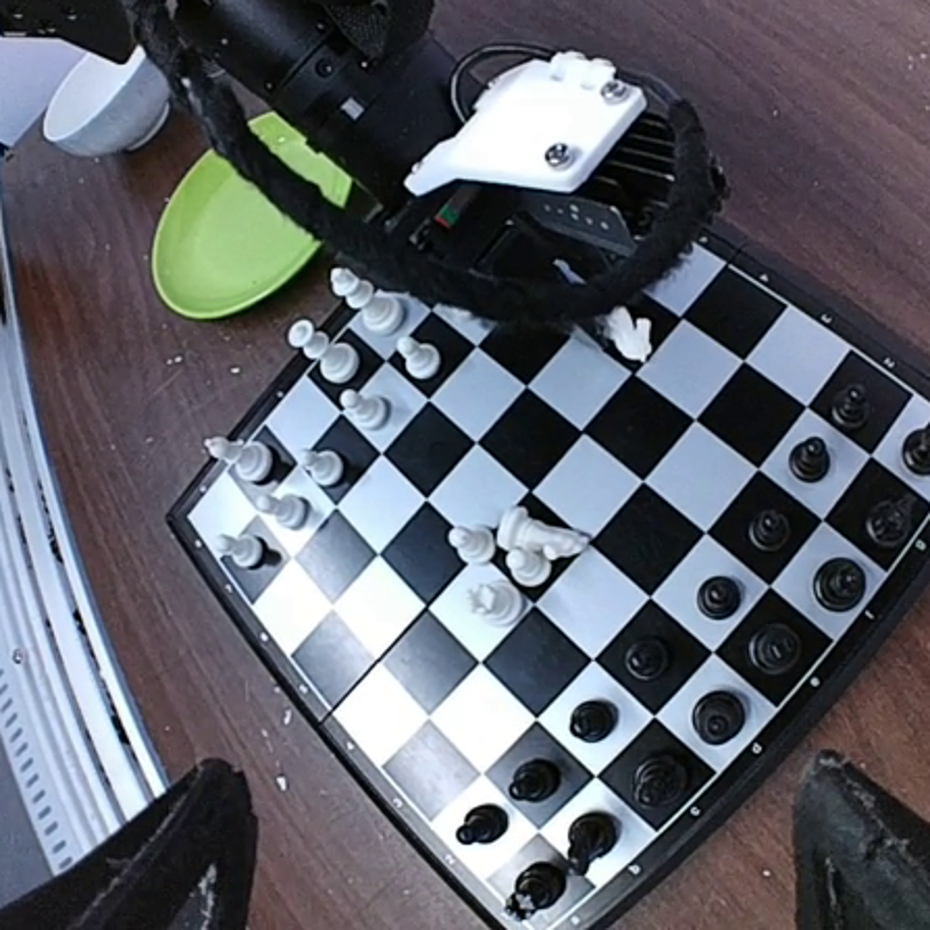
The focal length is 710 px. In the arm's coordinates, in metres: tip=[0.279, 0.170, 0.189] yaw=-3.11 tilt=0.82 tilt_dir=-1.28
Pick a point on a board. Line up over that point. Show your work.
Board: pixel (656, 456)
Going straight down, the gripper lands at: (643, 730)
Error right in the picture ≈ 0.011 m
Error up in the picture ≈ 0.104 m
Picture right, in the arm's axes = (cos(yaw), sin(yaw)) = (cos(-3.11), sin(-3.11)) = (-1.000, -0.032)
Picture up, in the arm's axes = (-sin(yaw), cos(yaw)) = (0.032, -1.000)
Move = error right × picture right + error up × picture up = 0.011 × (-1.000, -0.032) + 0.104 × (0.032, -1.000) = (-0.008, -0.104) m
Target = tip + move = (0.279, 0.170) + (-0.008, -0.104) = (0.271, 0.066) m
Length of the move = √((-0.008)² + (-0.104)²) = 0.104 m
Lined up already (within 0.02 m)? 0.104 ≥ 0.02, so no
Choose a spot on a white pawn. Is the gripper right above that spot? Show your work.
White pawn: pixel (421, 356)
Going straight down, the gripper lands at: (643, 730)
Error right in the picture ≈ -0.086 m
Error up in the picture ≈ 0.159 m
Picture right, in the arm's axes = (cos(yaw), sin(yaw)) = (cos(-3.11), sin(-3.11)) = (-1.000, -0.032)
Picture up, in the arm's axes = (-sin(yaw), cos(yaw)) = (0.032, -1.000)
Move = error right × picture right + error up × picture up = -0.086 × (-1.000, -0.032) + 0.159 × (0.032, -1.000) = (0.091, -0.156) m
Target = tip + move = (0.279, 0.170) + (0.091, -0.156) = (0.370, 0.014) m
Length of the move = √(0.091² + (-0.156)²) = 0.181 m
Lined up (within 0.02 m)? 0.181 ≥ 0.02, so no
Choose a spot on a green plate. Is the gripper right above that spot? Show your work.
Green plate: pixel (227, 248)
Going straight down, the gripper lands at: (643, 730)
Error right in the picture ≈ -0.228 m
Error up in the picture ≈ 0.267 m
Picture right, in the arm's axes = (cos(yaw), sin(yaw)) = (cos(-3.11), sin(-3.11)) = (-1.000, -0.032)
Picture up, in the arm's axes = (-sin(yaw), cos(yaw)) = (0.032, -1.000)
Move = error right × picture right + error up × picture up = -0.228 × (-1.000, -0.032) + 0.267 × (0.032, -1.000) = (0.237, -0.260) m
Target = tip + move = (0.279, 0.170) + (0.237, -0.260) = (0.516, -0.090) m
Length of the move = √(0.237² + (-0.260)²) = 0.352 m
Lined up (within 0.02 m)? 0.352 ≥ 0.02, so no
